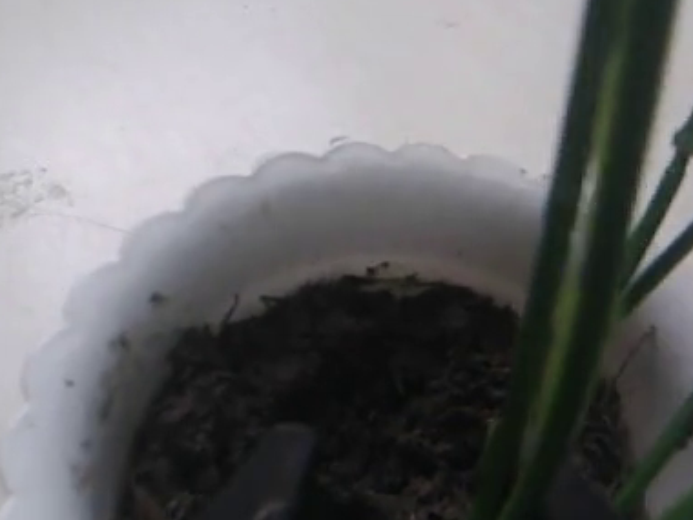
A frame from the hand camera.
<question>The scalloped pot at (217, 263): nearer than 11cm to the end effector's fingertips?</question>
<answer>yes</answer>
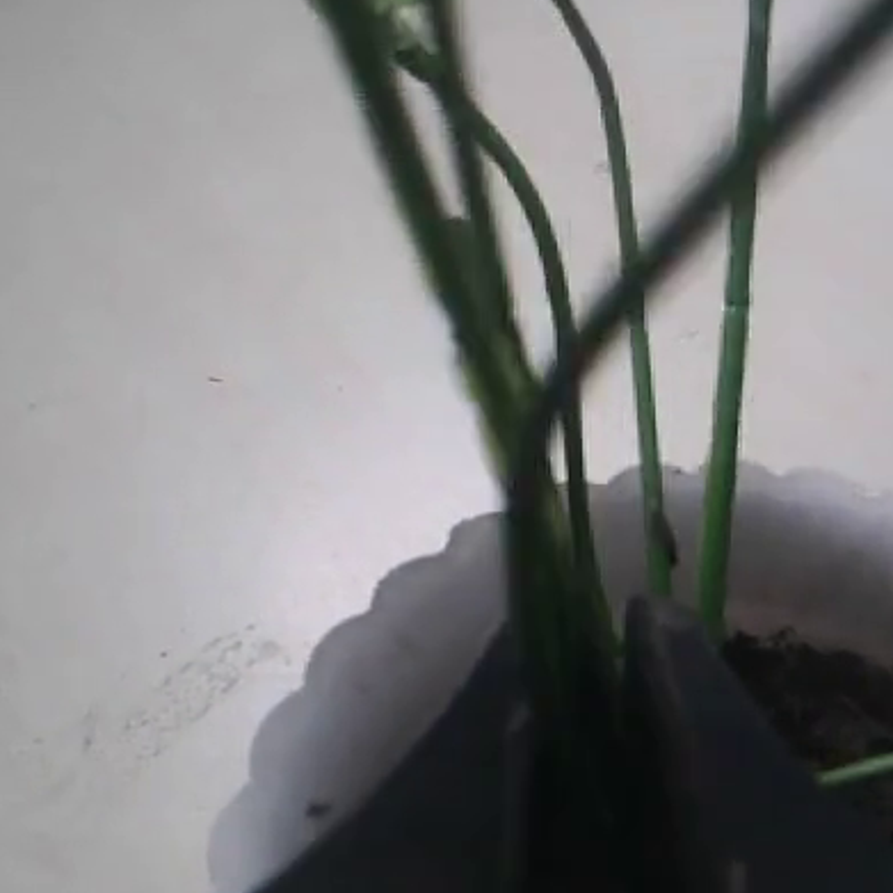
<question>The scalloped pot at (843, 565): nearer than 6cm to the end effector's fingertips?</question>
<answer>yes</answer>
